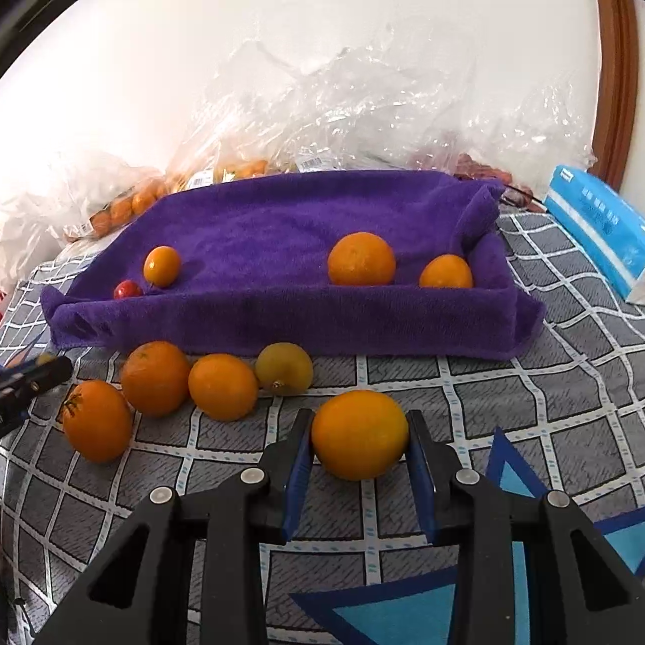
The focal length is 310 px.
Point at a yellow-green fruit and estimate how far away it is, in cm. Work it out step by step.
Pixel: (284, 368)
Opposite edges: (254, 369), (313, 369)
Apparent size = 313 − 254 = 59 px
Real size ≈ 2.8 cm
Depth = focal length × real size ÷ apparent size = 310 × 2.8 ÷ 59 = 14.7 cm
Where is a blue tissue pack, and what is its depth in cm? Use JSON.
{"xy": [614, 240], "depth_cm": 18.5}
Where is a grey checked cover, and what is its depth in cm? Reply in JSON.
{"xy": [604, 400], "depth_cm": 12.4}
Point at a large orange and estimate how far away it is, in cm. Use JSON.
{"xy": [360, 434], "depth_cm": 9.8}
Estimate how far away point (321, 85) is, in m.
0.28
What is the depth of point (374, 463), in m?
0.10
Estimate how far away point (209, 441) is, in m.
0.13
